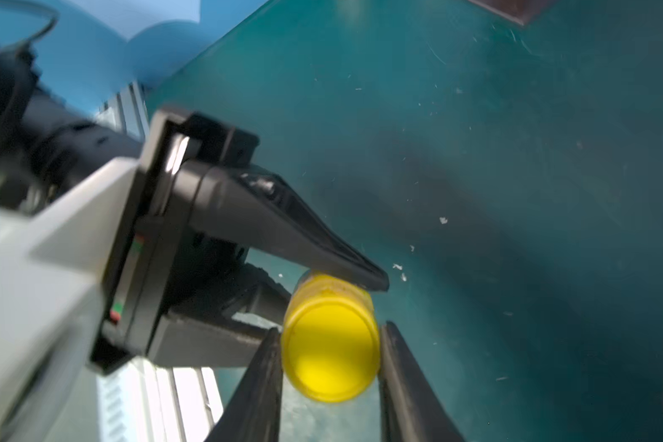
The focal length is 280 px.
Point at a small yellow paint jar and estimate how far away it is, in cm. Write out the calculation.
Location: (325, 295)
Endpoints: (283, 338), (378, 338)
Span in pixels = 378 - 283 = 95 px
Real span: about 3.0 cm
Distance = focal length * real span / span in pixels = 280 * 3.0 / 95 = 8.8 cm
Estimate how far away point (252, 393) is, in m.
0.07
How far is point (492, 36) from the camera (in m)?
0.34
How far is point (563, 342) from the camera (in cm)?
20.9
